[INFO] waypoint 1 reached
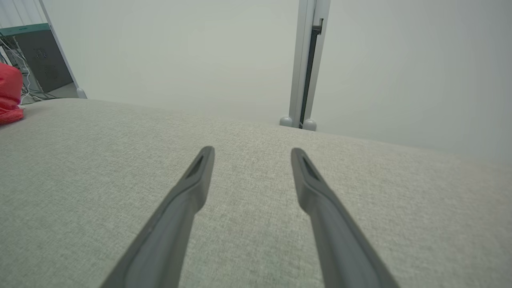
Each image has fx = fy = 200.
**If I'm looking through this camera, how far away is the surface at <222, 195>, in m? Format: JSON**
{"answer_m": 0.177}

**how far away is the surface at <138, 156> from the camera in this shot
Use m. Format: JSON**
{"answer_m": 0.229}

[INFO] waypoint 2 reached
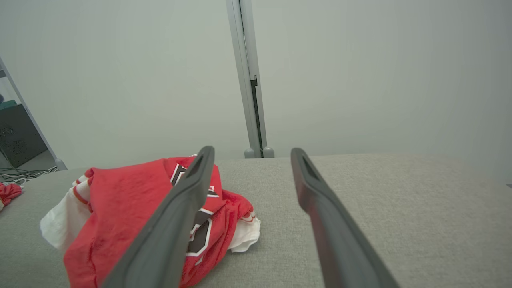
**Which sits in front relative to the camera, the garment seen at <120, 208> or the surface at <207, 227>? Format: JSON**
{"answer": "garment seen at <120, 208>"}

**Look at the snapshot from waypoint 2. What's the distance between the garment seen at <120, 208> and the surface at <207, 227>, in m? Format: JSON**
{"answer_m": 0.080}

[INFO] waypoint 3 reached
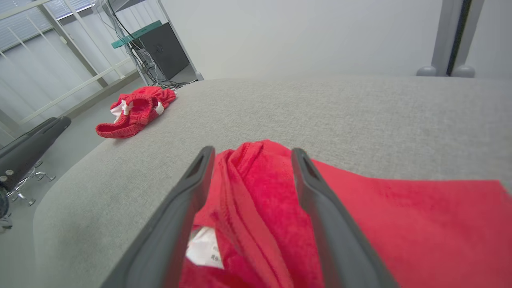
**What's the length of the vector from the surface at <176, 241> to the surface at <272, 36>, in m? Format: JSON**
{"answer_m": 0.710}

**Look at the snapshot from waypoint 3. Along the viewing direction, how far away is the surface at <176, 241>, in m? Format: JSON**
{"answer_m": 0.062}

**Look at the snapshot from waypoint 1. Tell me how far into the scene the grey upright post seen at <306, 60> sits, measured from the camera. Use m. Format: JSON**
{"answer_m": 0.504}

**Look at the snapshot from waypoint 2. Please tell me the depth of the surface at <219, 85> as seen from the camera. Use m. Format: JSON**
{"answer_m": 0.640}

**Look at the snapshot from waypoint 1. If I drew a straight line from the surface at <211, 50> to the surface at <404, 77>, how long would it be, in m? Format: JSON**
{"answer_m": 0.505}

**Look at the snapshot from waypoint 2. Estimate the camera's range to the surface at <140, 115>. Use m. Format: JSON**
{"answer_m": 0.735}

